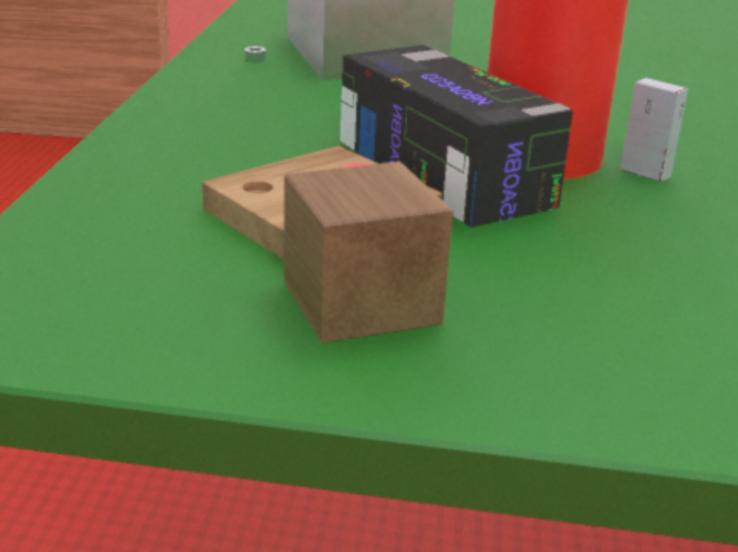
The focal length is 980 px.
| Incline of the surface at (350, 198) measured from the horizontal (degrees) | 0 |
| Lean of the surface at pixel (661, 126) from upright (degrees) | 0 |
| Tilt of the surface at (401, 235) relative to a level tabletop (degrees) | 90 |
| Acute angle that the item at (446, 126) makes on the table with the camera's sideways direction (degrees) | 60 |
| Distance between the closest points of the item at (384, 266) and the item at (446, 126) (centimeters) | 6 |
